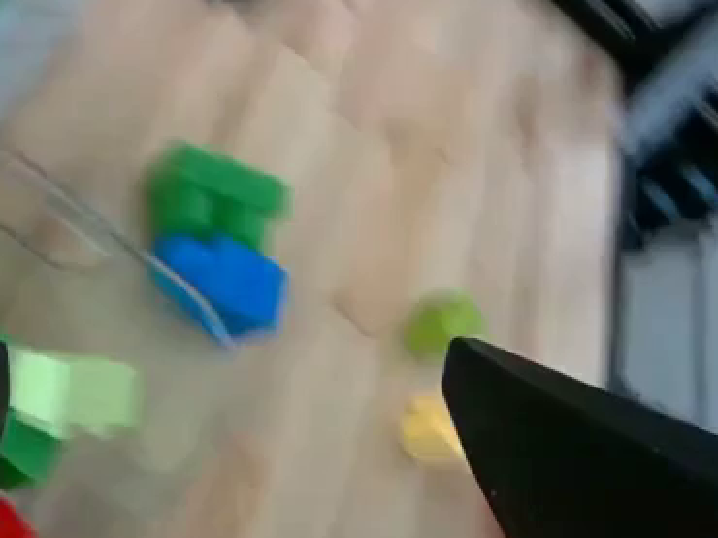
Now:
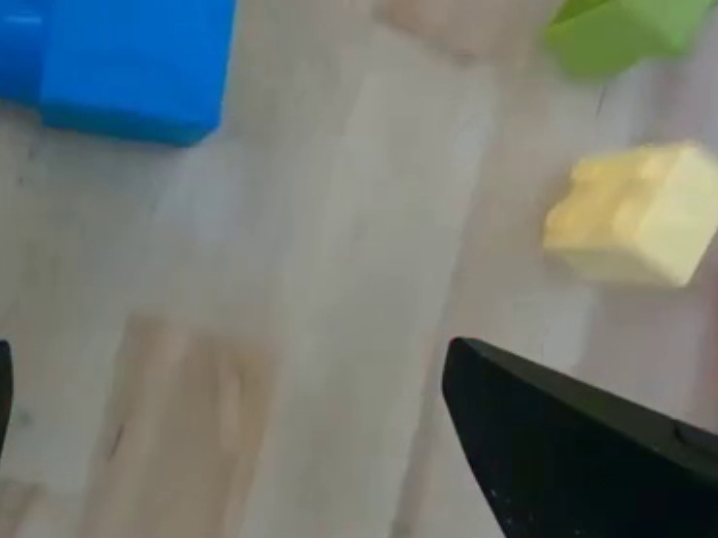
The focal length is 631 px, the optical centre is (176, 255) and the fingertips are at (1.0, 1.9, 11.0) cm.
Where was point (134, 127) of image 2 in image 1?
[238, 319]
